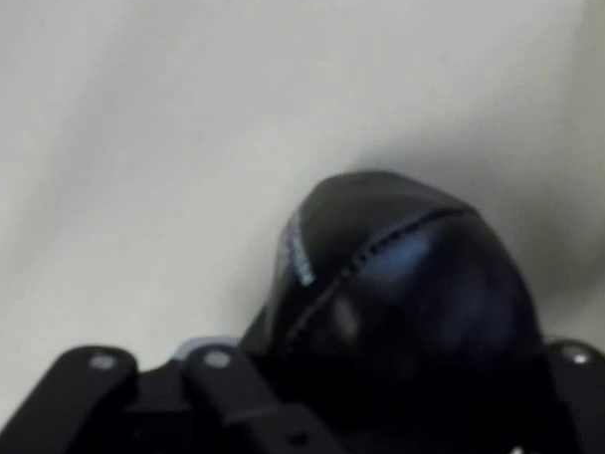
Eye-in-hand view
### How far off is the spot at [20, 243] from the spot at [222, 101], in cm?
5.9

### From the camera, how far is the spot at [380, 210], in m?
0.133

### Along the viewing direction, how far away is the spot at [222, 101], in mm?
163

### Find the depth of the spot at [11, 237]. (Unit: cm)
16.8

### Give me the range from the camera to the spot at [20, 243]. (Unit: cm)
16.9

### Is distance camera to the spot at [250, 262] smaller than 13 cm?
No

